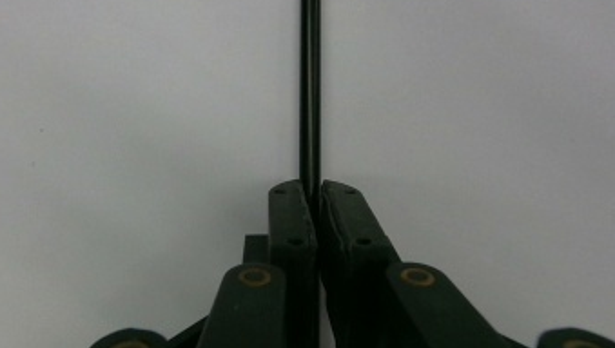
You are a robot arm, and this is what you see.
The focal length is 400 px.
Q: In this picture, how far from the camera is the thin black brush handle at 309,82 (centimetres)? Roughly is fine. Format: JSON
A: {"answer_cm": 11}
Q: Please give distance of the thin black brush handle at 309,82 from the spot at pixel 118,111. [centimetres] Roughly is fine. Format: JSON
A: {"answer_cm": 6}
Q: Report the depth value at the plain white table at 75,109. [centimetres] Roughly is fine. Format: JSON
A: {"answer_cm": 11}
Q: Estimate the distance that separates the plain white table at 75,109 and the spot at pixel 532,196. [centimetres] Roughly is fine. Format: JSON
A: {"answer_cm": 13}
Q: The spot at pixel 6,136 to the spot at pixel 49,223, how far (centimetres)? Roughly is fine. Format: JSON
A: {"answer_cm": 3}
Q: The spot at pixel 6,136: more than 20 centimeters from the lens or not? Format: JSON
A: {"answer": false}
